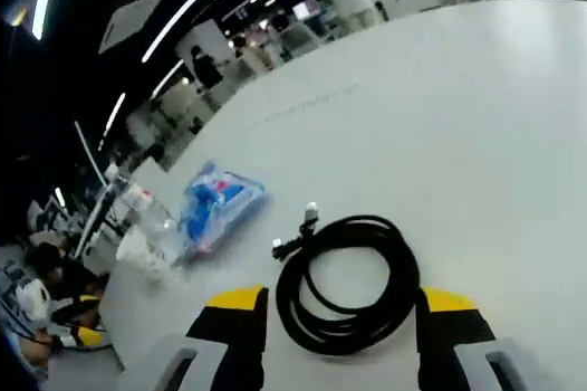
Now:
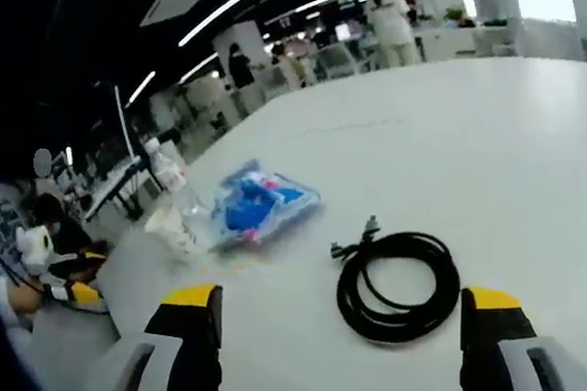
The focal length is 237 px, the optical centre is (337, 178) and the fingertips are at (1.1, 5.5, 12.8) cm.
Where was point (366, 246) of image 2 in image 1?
[307, 240]
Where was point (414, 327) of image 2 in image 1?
[363, 335]
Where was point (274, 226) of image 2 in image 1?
[220, 230]
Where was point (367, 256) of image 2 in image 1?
[310, 252]
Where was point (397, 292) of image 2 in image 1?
[345, 292]
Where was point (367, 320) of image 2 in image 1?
[312, 331]
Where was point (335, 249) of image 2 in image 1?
[275, 249]
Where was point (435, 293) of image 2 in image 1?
[388, 286]
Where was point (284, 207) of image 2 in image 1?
[224, 208]
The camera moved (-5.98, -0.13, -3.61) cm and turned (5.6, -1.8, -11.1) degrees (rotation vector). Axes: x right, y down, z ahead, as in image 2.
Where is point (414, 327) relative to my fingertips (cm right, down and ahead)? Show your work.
In image 1: (363, 335)
Lens distortion: too large to triangulate
Depth ≈ 14.4 cm
Right of the camera ≈ 5.7 cm
Down from the camera ≈ 11.1 cm
Offset = (right, down, depth) - fingertips = (5.7, 11.1, 14.4) - (1.1, 5.5, 12.8) = (4.6, 5.6, 1.6) cm
If I closed now, would that point be between the fingertips? no
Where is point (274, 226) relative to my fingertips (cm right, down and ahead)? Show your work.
In image 1: (220, 230)
Lens distortion: too large to triangulate
Depth ≈ 26.9 cm
Right of the camera ≈ -7.4 cm
Down from the camera ≈ 5.7 cm
Offset = (right, down, depth) - fingertips = (-7.4, 5.7, 26.9) - (1.1, 5.5, 12.8) = (-8.5, 0.2, 14.1) cm
If I closed now, would that point be between the fingertips? no
